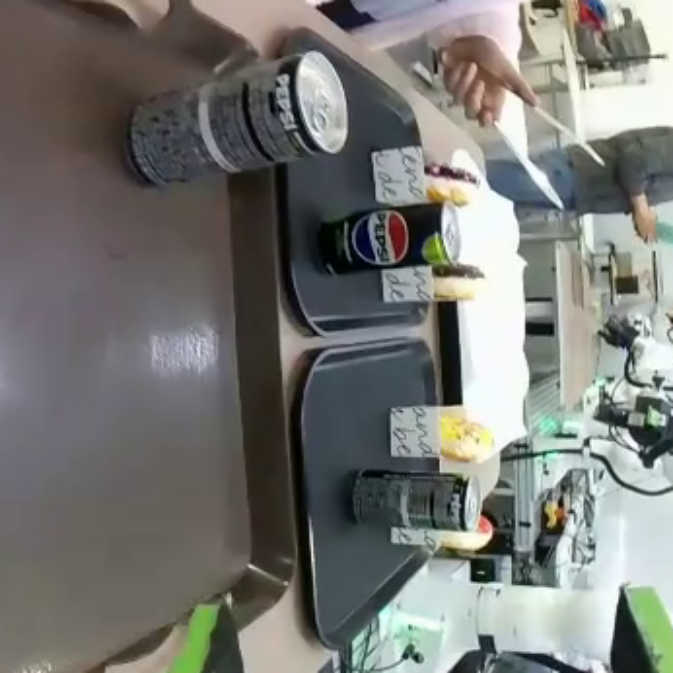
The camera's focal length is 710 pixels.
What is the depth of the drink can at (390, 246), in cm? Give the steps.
True size ≈ 4.6 cm
Edge pixels: (387, 209), (392, 267)
Size in the image = √((392 - 387)² + (267 - 209)²) = 58 px
Depth = focal length × true size / size in the image = 710 × 4.6 / 58 = 56.3 cm
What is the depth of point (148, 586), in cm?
41.2
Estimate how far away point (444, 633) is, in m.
1.077
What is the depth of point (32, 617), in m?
0.328
